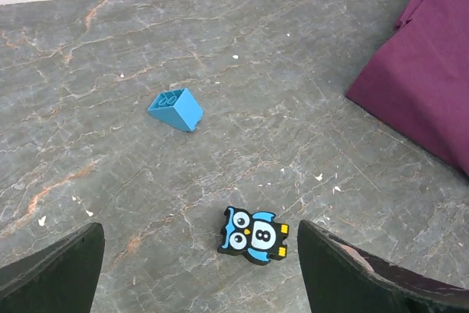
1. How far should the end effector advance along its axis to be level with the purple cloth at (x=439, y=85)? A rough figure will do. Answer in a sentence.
The fingertips would come level with the purple cloth at (x=439, y=85) after a forward move of 26 cm.
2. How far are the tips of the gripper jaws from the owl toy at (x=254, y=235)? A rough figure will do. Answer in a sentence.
The distance separating the owl toy at (x=254, y=235) from the fingertips is 21 cm.
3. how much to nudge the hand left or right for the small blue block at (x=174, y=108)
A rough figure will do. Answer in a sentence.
The left/right displacement of the small blue block at (x=174, y=108) relative to the tool tip is 3 cm to the left.
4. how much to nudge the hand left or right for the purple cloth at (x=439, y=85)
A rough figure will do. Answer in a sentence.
To line the gripper up with the purple cloth at (x=439, y=85), it needs to move 28 cm to the right.
